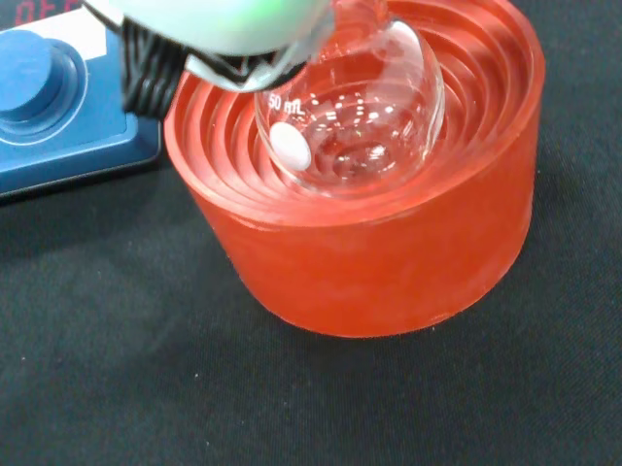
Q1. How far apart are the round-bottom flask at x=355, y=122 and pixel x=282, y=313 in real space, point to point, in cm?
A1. 5.6

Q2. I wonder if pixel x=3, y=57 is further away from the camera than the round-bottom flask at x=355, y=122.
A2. Yes

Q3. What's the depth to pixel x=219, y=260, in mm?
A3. 187

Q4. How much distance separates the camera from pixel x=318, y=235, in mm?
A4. 124

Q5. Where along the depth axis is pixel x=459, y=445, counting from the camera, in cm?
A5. 13.8

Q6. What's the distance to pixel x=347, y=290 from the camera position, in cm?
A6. 14.0

